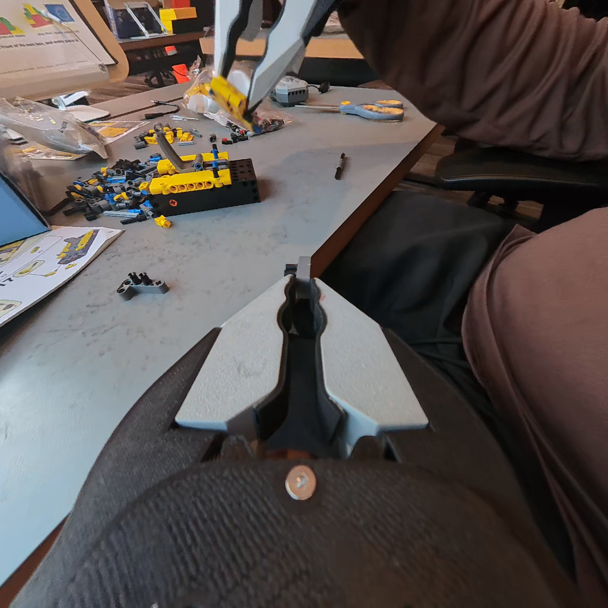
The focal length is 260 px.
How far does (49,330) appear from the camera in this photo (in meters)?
0.17

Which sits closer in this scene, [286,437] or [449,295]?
[286,437]

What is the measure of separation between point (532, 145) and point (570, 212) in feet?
0.31

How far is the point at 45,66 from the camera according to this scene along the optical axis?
417 millimetres

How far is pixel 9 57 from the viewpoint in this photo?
389mm

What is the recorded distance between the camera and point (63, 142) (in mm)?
327

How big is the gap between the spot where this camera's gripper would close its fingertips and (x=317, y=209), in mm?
132

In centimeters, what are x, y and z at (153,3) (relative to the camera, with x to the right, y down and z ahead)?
(-91.5, -182.0, 154.7)

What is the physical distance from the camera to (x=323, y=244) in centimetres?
22.0

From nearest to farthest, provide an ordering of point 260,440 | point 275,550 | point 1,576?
point 275,550 < point 260,440 < point 1,576

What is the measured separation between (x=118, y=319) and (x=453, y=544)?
0.20 m

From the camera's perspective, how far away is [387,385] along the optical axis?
74mm

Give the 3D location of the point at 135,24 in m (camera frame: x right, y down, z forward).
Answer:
(-1.011, -1.680, 1.532)

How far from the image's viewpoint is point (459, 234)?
26.2cm

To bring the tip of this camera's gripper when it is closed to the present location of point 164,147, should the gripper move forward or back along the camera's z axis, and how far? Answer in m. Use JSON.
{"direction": "forward", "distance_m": 0.081}

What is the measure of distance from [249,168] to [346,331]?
0.793 feet

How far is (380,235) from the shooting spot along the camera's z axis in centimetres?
26.9

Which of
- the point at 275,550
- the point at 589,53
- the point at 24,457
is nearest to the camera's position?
the point at 275,550

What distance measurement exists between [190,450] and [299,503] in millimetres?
28

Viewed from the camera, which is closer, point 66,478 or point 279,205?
point 66,478

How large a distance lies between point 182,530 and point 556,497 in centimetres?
18.3

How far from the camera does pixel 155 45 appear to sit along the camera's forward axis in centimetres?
149.7

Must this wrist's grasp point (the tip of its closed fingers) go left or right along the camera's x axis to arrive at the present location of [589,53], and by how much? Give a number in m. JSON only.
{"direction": "right", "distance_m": 0.260}

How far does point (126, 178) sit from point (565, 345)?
1.436 feet

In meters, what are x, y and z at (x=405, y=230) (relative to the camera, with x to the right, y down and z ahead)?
(0.107, -0.078, 0.270)

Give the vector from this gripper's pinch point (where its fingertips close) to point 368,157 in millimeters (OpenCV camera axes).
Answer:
(84, -176, 181)
